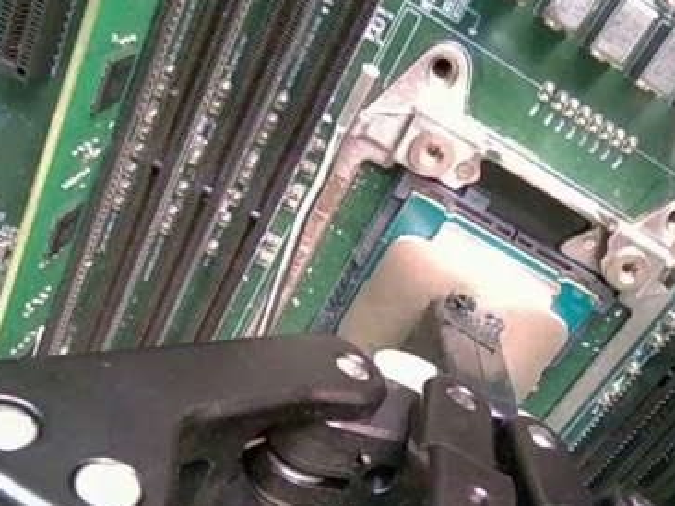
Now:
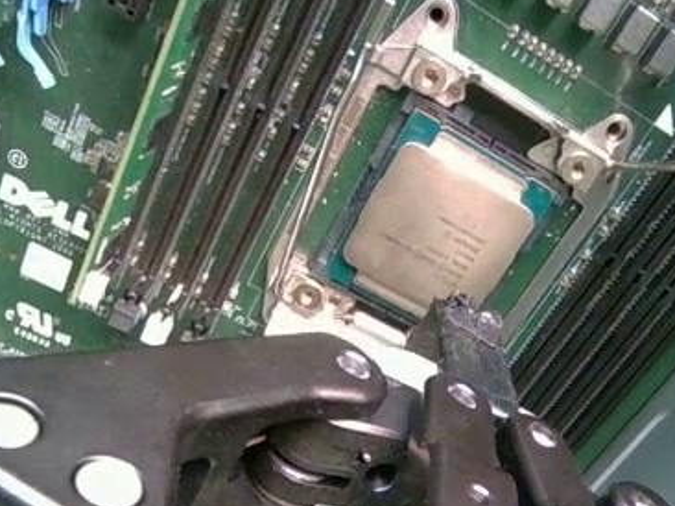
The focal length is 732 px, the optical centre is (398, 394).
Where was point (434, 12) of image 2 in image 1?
[438, 65]
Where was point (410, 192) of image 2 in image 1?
[406, 298]
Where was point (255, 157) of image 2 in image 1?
[204, 250]
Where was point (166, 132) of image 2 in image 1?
[86, 218]
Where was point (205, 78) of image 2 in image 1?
[134, 150]
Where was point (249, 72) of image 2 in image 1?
[193, 143]
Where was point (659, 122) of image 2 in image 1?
out of view
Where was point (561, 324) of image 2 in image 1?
[598, 450]
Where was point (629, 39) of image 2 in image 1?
out of view
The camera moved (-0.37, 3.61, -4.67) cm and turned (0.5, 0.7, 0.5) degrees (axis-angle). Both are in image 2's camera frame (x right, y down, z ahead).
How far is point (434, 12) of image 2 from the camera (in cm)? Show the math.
In image 1: (438, 65)
Lens distortion: small
Corrected for the turn = (438, 65) rotated by (-0.5, -0.7, -0.5) degrees = (426, 73)
Shift in y = 73 - 12 = 61 px
Pixels from centre = 73 - 394 = -321 px
Depth = (focal length * move down - pixels from centre * move ahead) / shift = (732 * 3.61 - (-321) * (-4.67)) / 61 = (2642.52 - 1499.07) / 61 = 1143.45 / 61 = 18.7 cm
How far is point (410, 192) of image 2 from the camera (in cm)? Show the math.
In image 1: (406, 298)
Lens distortion: small
Corrected for the turn = (406, 298) rotated by (-0.5, -0.7, -0.5) degrees = (396, 304)
Shift in y = 304 - 192 = 112 px
Pixels from centre = 304 - 394 = -90 px
Depth = (focal length * move down - pixels from centre * move ahead) / shift = (732 * 3.61 - (-90) * (-4.67)) / 112 = (2642.52 - 420.3) / 112 = 2222.22 / 112 = 19.8 cm
